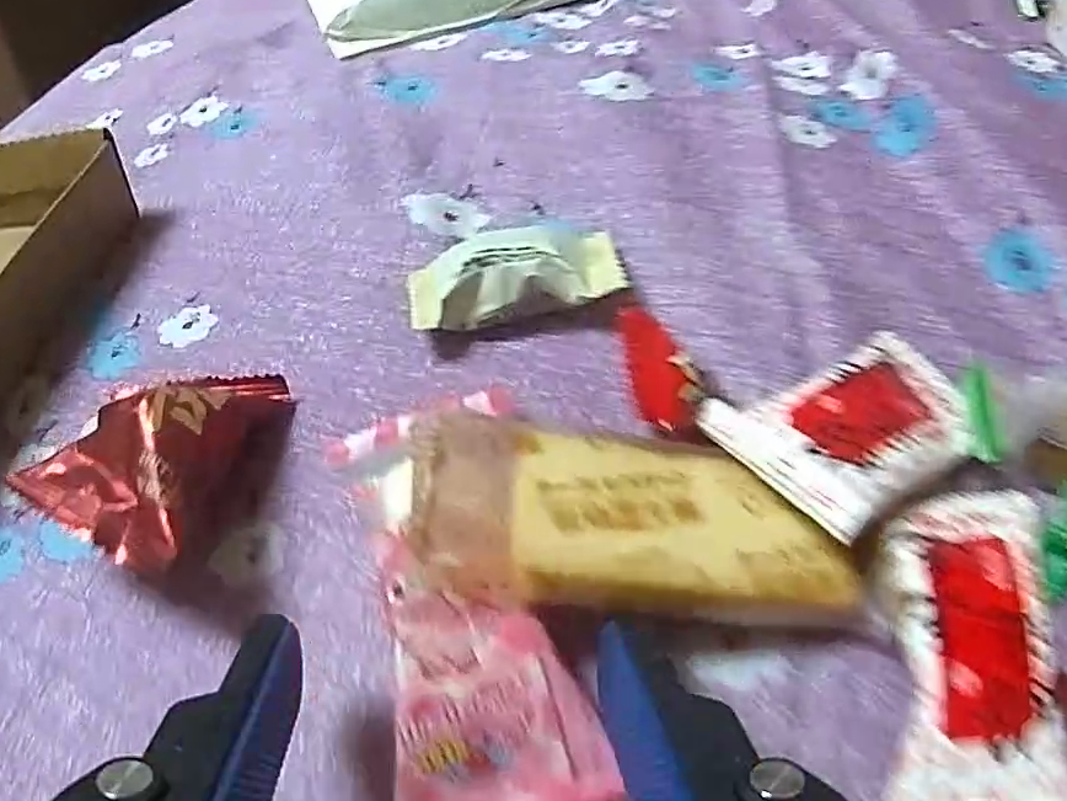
<question>To decrease the gap between the tan bar and the pink packet at [487, 732] by moving only the tan bar, do I sweep it right or left in the image?</question>
<answer>Left</answer>
<question>Sweeping your eyes across this photo in one direction, from which side, left or right, should you start so that the pink packet at [487, 732] is seen before the tan bar?</question>
<answer>Left</answer>
<question>If a scanner read this picture from top to bottom, which of the pink packet at [487, 732] or the tan bar would get scanned last?</question>
<answer>The pink packet</answer>
<question>If the goal is to get the dark red foil packet at [148, 473] farther from the photo's vertical midline, should I tap its right or left side?</question>
<answer>Right</answer>
